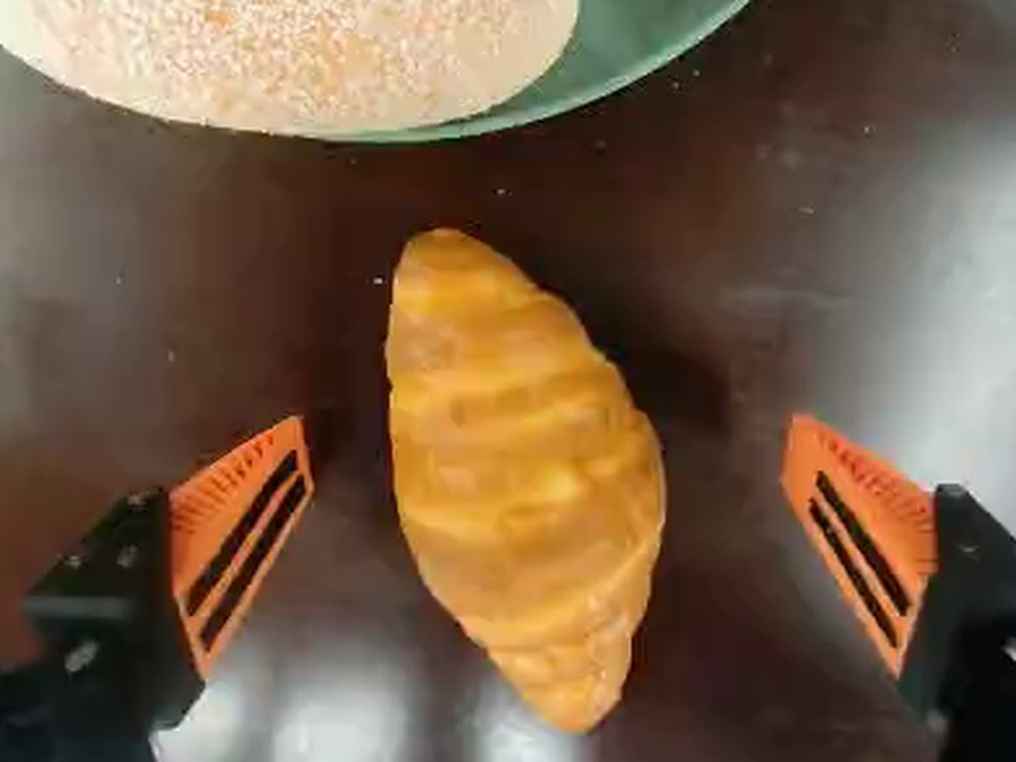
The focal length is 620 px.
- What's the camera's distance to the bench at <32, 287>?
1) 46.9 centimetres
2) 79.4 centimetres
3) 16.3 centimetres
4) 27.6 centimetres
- 3
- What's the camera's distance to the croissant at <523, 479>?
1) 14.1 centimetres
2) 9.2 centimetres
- 1
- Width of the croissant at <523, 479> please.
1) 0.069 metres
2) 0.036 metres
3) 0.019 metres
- 1
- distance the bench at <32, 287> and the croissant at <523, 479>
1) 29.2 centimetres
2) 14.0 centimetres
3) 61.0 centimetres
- 2
